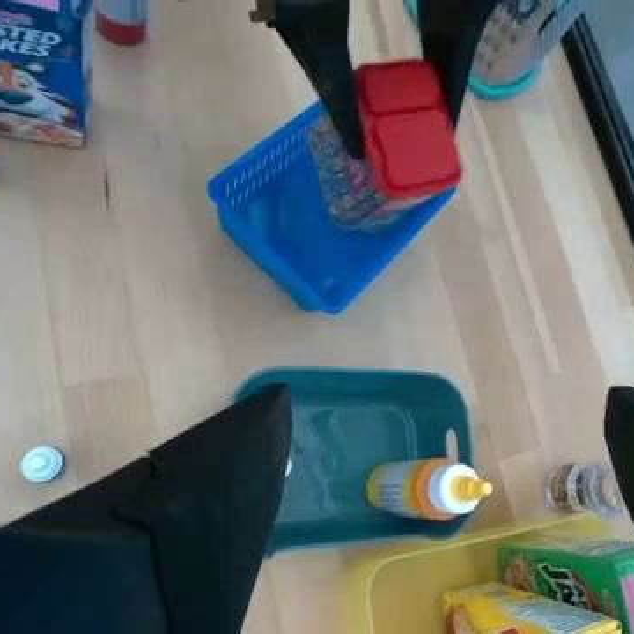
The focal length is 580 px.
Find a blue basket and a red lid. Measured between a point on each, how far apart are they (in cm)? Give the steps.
Blue basket: pixel (323, 261), depth ≈ 42.7 cm
Red lid: pixel (405, 122), depth ≈ 27.6 cm
Difference across the image ≈ 8.0 cm
Depth difference = 42.7 - 27.6 = 15.1 cm
Total distance = √(difference across the image² + depth difference²) = √(8.0² + 15.1²) = 17.1 cm
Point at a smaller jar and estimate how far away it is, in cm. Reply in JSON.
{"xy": [582, 490], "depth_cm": 43.1}
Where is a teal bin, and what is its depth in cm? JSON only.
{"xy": [377, 416], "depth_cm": 41.1}
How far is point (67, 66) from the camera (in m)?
0.305
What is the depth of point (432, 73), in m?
0.283
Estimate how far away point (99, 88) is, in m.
0.393
